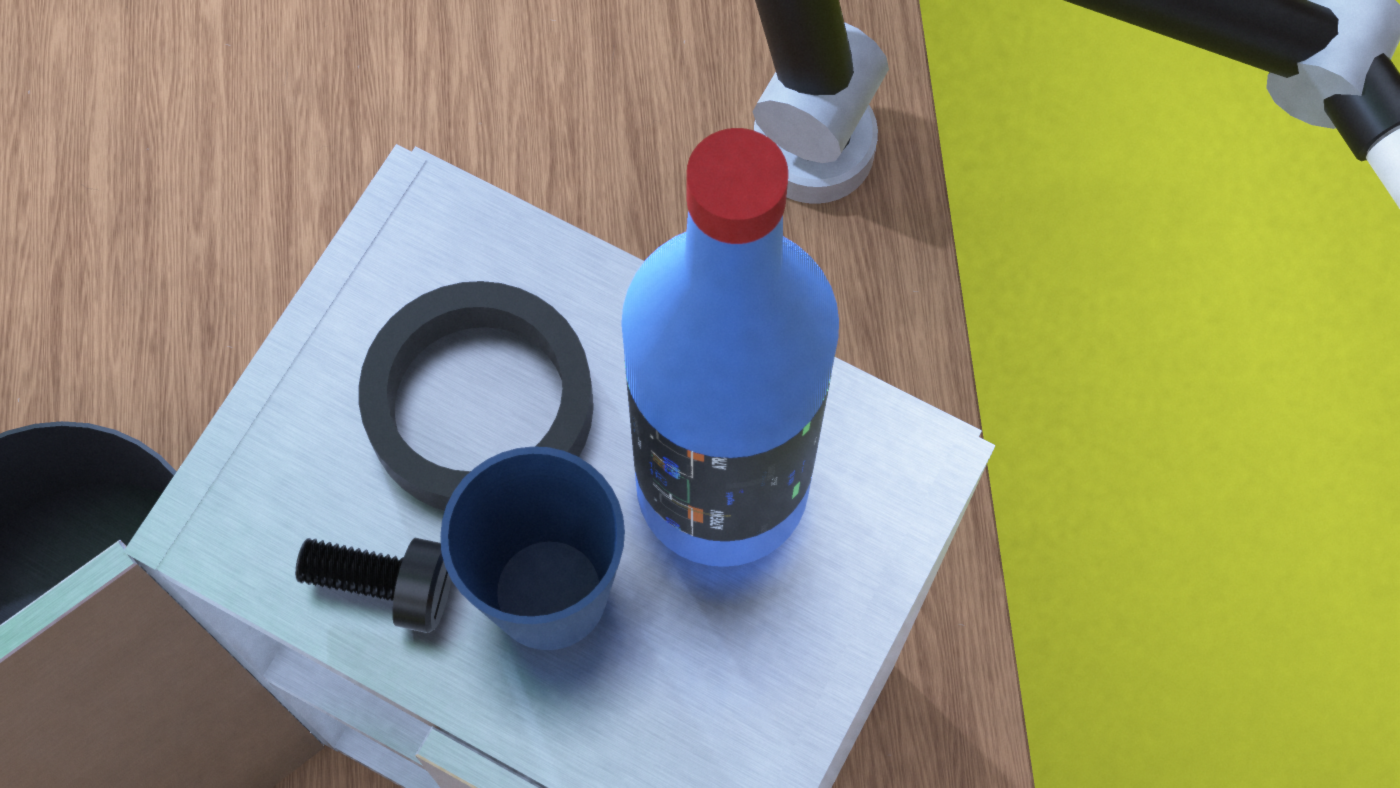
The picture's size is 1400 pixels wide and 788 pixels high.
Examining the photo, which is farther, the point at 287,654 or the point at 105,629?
the point at 287,654

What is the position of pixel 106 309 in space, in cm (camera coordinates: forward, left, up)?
(137.6, 42.1, 6.0)

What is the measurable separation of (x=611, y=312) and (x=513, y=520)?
12.0 cm

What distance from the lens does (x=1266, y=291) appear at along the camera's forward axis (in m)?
2.315

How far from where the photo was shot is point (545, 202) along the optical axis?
1.406 meters

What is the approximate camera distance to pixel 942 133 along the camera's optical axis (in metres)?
2.386

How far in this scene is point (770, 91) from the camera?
131.2 centimetres

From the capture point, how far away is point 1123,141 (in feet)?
7.818

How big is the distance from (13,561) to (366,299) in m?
0.551

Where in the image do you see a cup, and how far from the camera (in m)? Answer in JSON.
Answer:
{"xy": [535, 544], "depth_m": 0.837}

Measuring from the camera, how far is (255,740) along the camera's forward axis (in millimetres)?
1154

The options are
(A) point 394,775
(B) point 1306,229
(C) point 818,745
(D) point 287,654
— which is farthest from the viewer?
(B) point 1306,229

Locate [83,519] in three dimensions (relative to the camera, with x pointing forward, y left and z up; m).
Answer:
(1.319, 0.419, -0.085)

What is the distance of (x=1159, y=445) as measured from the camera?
7.373ft

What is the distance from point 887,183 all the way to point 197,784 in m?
0.638

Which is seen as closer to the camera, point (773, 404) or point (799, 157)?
point (773, 404)

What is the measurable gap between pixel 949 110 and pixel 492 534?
169.2cm

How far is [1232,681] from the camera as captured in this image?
2.152 meters
